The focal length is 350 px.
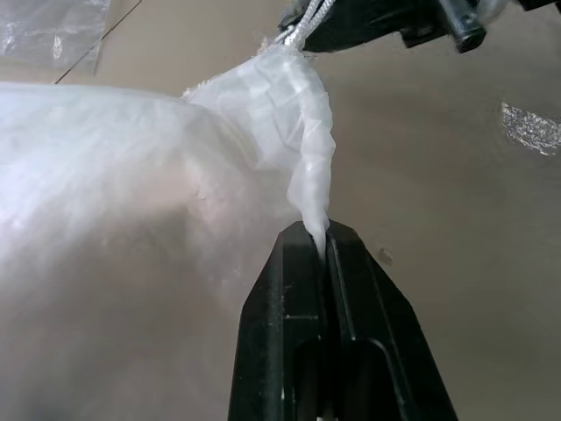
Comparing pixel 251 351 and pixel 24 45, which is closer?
pixel 251 351

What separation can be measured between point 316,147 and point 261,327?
5.5 centimetres

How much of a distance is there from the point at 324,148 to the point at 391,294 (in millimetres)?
48

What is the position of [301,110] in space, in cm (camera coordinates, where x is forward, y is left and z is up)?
(11.3, -0.7, 3.3)

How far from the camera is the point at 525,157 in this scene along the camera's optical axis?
25.7 centimetres

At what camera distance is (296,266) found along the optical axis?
0.071 metres

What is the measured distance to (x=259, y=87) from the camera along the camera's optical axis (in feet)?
0.424

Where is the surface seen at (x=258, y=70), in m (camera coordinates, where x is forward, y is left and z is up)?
(0.134, 0.009, 0.055)

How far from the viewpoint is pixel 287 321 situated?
0.061m

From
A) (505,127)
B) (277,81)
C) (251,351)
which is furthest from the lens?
(505,127)

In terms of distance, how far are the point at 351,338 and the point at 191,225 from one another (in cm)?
6.8

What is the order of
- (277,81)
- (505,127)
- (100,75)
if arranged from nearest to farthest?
(277,81) < (100,75) < (505,127)

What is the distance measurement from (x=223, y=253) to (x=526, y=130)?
282 mm

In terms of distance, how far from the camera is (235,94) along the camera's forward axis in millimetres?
132

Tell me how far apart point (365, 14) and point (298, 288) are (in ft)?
0.414

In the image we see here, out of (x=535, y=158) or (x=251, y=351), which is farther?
(x=535, y=158)

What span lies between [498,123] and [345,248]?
26.1 centimetres

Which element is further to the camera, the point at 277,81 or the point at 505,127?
the point at 505,127

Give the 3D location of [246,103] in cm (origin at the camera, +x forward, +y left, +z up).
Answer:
(12.9, 1.2, 4.0)

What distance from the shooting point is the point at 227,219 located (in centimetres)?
11.2

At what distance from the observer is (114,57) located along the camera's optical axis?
207 millimetres

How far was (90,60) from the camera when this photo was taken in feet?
0.661

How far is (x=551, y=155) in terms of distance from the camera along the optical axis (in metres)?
0.266
